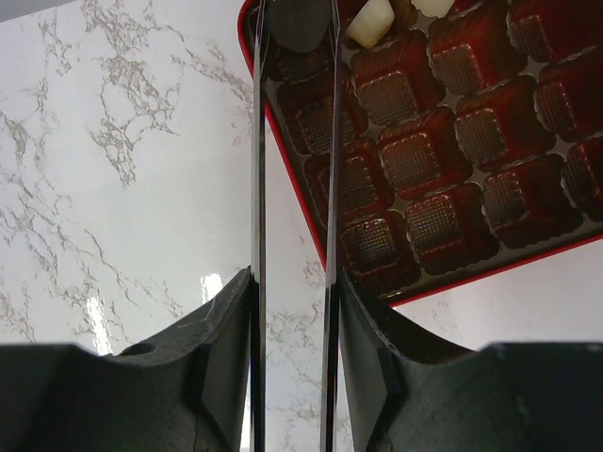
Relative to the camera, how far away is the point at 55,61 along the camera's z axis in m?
0.270

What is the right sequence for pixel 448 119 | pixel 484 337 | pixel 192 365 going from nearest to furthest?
1. pixel 192 365
2. pixel 448 119
3. pixel 484 337

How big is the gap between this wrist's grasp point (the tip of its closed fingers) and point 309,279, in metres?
0.110

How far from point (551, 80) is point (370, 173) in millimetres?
121

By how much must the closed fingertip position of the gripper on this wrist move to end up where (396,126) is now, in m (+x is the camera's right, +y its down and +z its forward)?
(0.055, -0.076, 0.054)

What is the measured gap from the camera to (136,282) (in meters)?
0.273

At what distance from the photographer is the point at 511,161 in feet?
0.727

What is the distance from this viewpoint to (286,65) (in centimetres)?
20.0

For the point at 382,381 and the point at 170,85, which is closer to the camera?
the point at 382,381

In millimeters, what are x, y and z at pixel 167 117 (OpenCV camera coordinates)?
(-95, -78, 262)

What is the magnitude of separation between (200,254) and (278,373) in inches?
4.03

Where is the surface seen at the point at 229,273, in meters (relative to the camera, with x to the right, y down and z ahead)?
(-0.050, 0.033, 0.264)

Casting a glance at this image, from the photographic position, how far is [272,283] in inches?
10.26

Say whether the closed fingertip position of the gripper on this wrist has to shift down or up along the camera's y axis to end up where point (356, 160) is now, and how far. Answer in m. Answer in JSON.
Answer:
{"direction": "up", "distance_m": 0.064}

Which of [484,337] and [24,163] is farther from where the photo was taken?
[24,163]

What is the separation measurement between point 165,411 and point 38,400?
2.7cm

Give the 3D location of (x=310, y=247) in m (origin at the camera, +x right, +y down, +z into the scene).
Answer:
(0.007, 0.014, 0.256)

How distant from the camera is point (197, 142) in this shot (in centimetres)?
26.0

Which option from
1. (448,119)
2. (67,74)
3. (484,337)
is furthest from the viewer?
(67,74)

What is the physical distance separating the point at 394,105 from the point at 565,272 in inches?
6.10

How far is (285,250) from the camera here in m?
0.258

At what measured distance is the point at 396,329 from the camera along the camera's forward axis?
0.086 m

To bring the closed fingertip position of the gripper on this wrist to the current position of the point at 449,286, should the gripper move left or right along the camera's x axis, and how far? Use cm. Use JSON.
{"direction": "right", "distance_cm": 7.9}

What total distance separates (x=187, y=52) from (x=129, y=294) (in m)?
0.181

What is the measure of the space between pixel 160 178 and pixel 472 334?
243 mm

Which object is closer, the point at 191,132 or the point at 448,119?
the point at 448,119

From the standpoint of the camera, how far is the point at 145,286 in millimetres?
273
